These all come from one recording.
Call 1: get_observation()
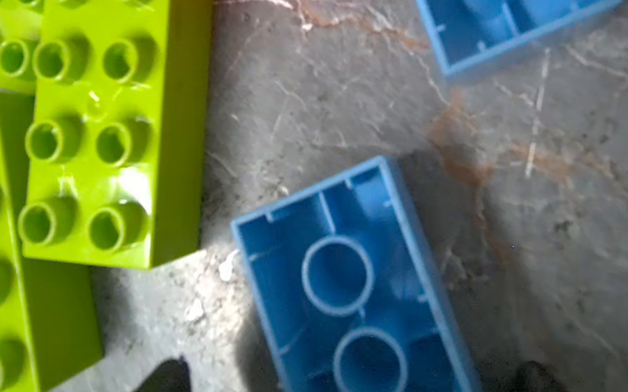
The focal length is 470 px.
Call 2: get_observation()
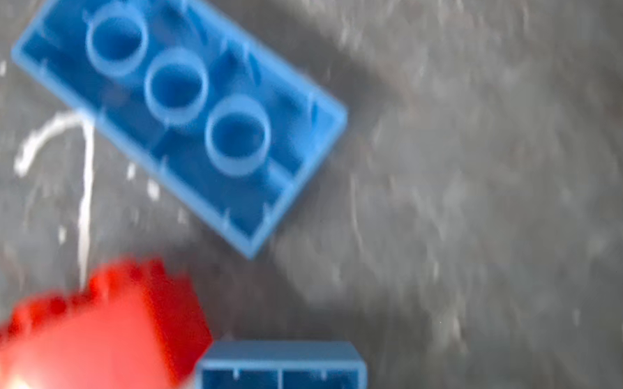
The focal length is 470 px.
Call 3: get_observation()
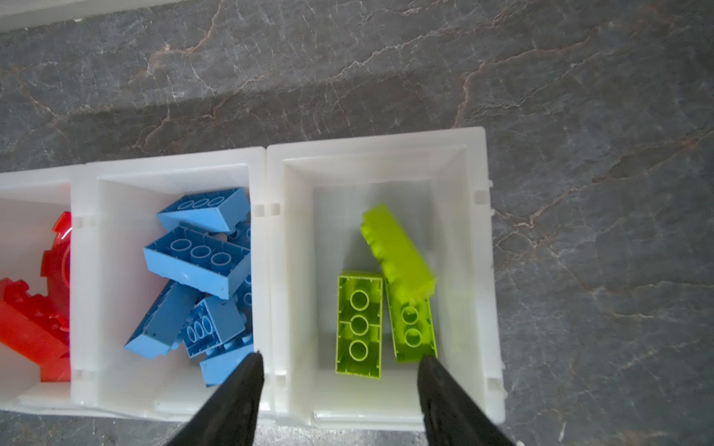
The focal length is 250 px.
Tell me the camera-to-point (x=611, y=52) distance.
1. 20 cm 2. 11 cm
1.
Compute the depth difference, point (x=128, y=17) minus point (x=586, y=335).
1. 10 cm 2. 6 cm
2.
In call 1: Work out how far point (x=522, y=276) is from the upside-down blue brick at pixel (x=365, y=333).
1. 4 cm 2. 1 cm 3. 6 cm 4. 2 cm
1.
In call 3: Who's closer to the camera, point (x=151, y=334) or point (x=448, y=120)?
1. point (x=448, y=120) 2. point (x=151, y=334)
2.
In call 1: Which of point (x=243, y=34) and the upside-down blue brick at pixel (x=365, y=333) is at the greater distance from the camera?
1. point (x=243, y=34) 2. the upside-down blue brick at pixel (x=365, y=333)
1.
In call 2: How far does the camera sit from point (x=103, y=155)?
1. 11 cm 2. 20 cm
1.
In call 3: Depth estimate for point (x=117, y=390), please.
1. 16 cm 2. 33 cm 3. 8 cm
1.
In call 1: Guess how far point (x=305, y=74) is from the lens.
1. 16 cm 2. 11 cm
2.
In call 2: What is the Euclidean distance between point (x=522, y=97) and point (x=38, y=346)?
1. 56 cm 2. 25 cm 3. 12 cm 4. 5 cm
3.
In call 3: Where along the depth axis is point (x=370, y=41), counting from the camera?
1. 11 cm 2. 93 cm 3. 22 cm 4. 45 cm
3.
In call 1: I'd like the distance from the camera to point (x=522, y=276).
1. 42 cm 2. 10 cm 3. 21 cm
2.
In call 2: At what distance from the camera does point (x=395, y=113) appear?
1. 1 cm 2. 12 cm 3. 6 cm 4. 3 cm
2.
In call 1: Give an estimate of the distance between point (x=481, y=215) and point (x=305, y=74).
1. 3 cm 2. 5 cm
2.
